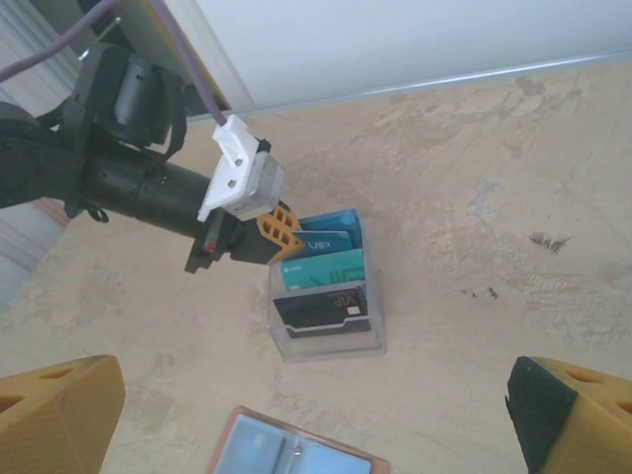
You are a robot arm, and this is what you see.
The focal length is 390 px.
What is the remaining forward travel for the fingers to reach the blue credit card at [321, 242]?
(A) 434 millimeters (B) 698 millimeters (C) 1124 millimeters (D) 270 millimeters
D
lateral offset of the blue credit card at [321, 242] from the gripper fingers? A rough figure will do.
3 millimeters to the right
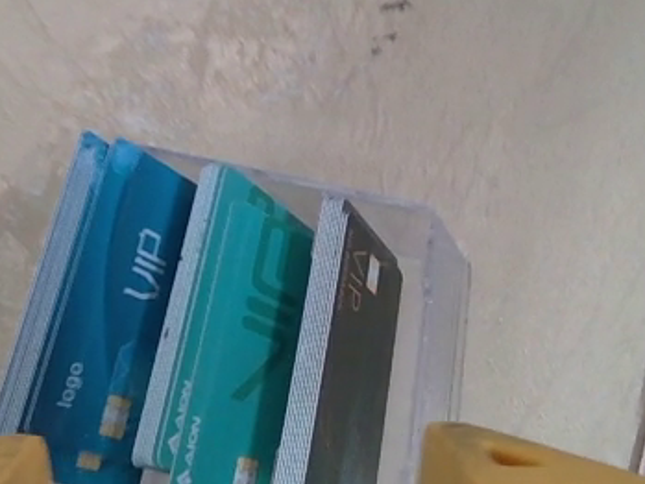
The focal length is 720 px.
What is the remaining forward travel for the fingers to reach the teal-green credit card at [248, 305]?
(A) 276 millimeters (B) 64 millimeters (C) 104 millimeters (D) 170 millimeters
C
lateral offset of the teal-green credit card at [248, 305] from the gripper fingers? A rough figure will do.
6 millimeters to the right
